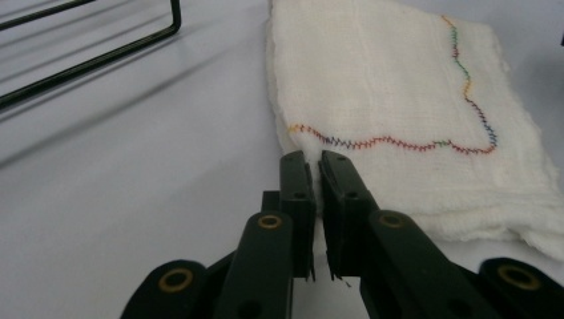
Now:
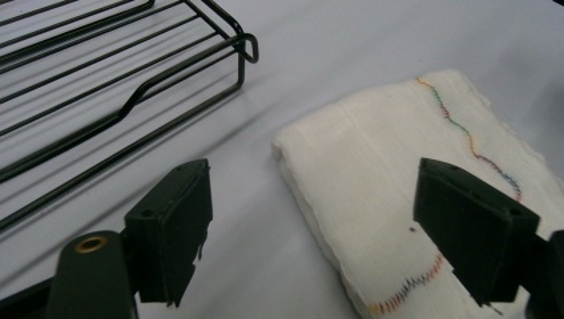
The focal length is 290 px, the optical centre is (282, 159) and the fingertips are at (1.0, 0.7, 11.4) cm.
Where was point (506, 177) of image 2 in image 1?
[487, 128]
